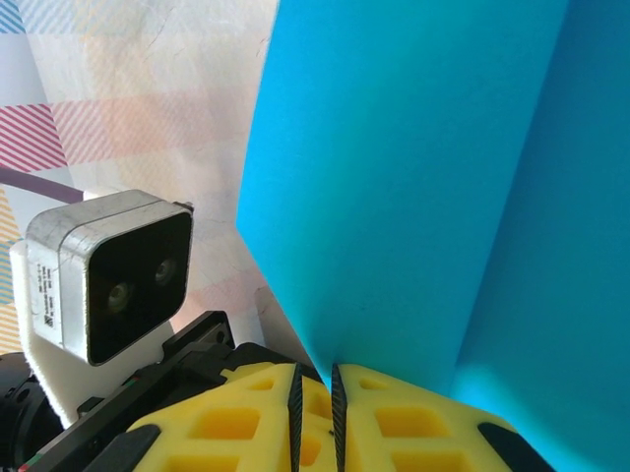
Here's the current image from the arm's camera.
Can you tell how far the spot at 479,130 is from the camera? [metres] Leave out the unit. 0.072
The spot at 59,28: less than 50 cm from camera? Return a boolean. True
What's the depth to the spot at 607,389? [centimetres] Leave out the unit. 7.1
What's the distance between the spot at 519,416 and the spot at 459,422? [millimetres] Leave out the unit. 32
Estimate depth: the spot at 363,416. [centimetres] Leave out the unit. 6.5
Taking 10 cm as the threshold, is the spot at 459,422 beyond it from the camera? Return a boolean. False
